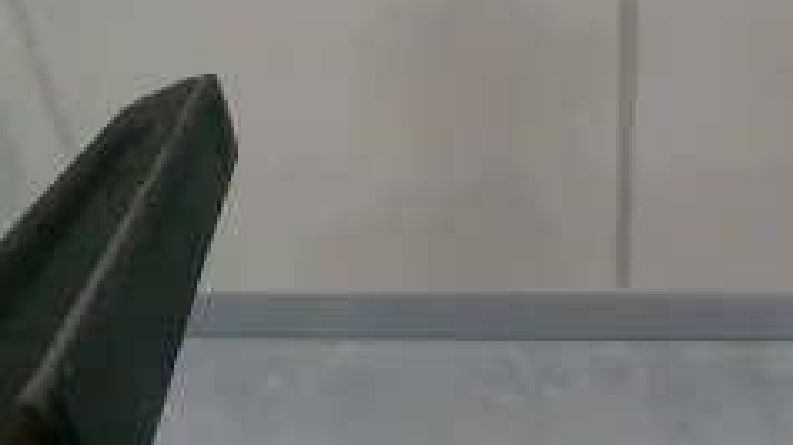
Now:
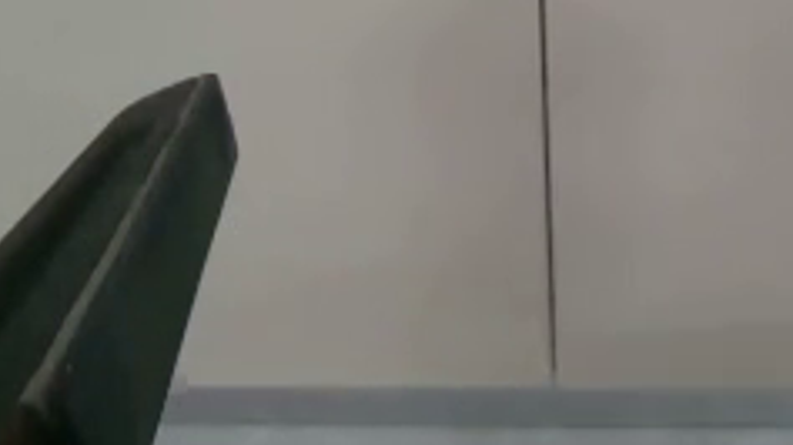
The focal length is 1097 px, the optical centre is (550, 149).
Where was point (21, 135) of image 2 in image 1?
[154, 47]
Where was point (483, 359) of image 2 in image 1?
[559, 266]
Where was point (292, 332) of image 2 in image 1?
[386, 239]
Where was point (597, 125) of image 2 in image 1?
[675, 37]
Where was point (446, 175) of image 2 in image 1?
[536, 85]
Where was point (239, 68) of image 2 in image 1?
out of view
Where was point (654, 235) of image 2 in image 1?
[721, 144]
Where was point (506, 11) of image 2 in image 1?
out of view
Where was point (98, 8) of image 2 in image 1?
out of view
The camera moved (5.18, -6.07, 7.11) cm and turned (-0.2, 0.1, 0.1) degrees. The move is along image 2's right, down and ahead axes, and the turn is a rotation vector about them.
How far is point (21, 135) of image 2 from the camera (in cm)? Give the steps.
Same point in image 1: (154, 47)
Lens distortion: small
Corrected for the turn = (154, 47) rotated by (0.2, -0.1, -0.1) degrees = (152, 44)
Parallax in x = 152 - 21 = 131 px
Pixels from centre = 152 - 550 = -398 px
Depth = (focal length * move right - pixels from centre * move ahead) / parallax = (1097 * 5.18 - (-398) * 7.11) / 131 = (5682.46 - (-2829.78)) / 131 = 8512.24 / 131 = 65.0 cm
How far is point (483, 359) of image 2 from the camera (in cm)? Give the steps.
Same point in image 1: (559, 266)
Lens distortion: small
Corrected for the turn = (559, 266) rotated by (0.2, -0.1, -0.1) degrees = (557, 262)
Parallax in y = 262 - 359 = -97 px
Pixels from centre = 262 - 149 = 113 px
Depth = (focal length * move down - pixels from centre * move ahead) / parallax = (1097 * (-6.07) - 113 * 7.11) / (-97) = (-6658.79 - 803.43) / (-97) = -7462.22 / (-97) = 76.9 cm
